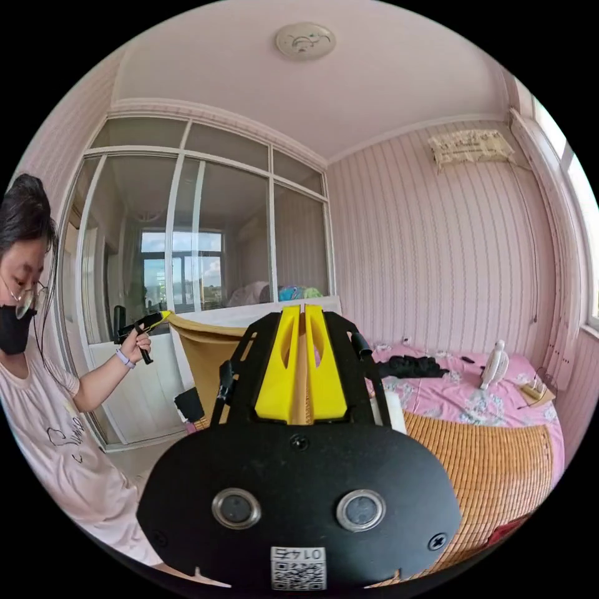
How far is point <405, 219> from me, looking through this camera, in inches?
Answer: Point <405, 219> sits about 63.4in away.
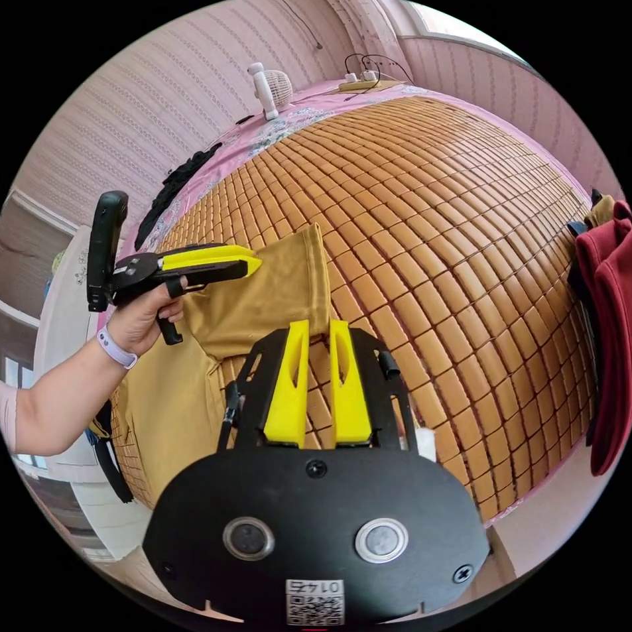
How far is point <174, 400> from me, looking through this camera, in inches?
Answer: Point <174, 400> sits about 11.0in away.
